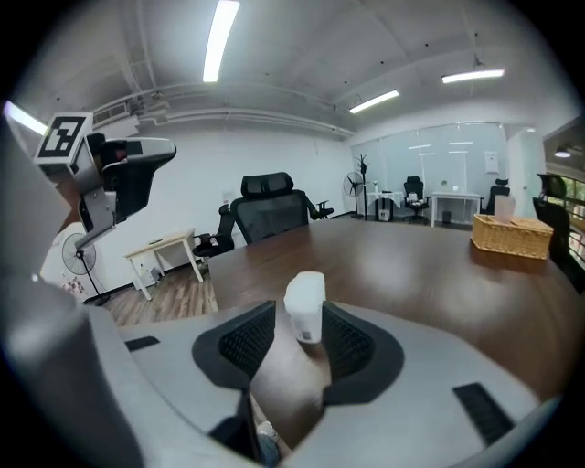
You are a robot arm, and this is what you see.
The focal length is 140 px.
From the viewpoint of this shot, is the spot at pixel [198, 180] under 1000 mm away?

No.

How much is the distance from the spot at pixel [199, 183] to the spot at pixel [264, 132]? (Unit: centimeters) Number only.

182.0

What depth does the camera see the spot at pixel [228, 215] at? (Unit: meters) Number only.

2.082

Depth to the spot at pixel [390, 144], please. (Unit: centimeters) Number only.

286.7

